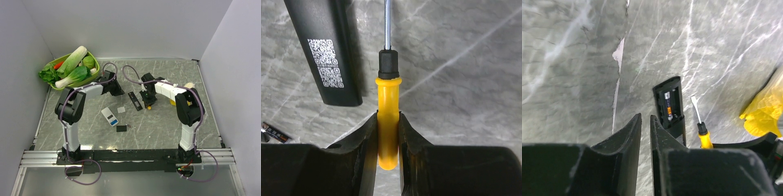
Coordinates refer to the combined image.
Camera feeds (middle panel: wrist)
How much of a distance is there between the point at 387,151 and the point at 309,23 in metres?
0.108

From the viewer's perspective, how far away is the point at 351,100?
146 millimetres

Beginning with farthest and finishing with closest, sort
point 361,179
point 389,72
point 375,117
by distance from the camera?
1. point 375,117
2. point 389,72
3. point 361,179

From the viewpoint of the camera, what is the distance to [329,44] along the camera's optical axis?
0.372 ft

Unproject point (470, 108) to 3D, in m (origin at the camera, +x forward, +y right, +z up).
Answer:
(0.152, 0.072, -0.010)

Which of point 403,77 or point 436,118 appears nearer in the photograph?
point 403,77

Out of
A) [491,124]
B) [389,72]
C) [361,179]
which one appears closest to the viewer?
[361,179]

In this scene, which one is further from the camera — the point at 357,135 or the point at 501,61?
the point at 501,61

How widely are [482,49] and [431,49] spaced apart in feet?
0.121

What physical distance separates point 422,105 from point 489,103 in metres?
0.061

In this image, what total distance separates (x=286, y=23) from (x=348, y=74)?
0.061 m

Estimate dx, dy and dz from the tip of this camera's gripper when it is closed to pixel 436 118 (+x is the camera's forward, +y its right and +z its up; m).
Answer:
(0.016, 0.049, -0.003)

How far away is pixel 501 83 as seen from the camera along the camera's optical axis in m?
0.132

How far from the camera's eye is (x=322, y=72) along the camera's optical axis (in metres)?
0.129

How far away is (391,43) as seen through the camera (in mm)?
122

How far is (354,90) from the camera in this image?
0.139 meters

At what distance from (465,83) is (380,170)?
188 millimetres

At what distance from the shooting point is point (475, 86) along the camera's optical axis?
136 millimetres

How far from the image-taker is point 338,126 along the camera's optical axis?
19.5cm

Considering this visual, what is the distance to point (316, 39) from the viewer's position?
0.369 ft

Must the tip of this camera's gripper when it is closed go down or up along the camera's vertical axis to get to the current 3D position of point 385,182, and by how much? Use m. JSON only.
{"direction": "down", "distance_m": 0.127}

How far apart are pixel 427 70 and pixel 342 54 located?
68 mm

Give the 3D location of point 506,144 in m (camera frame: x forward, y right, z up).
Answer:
(0.177, 0.125, -0.053)

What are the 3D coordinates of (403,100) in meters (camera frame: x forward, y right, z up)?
(0.156, 0.009, -0.003)

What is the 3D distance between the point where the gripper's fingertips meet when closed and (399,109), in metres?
0.019

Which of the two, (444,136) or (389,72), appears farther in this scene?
(444,136)

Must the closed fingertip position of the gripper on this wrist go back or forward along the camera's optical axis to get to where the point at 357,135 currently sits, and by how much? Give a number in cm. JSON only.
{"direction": "back", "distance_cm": 5.7}
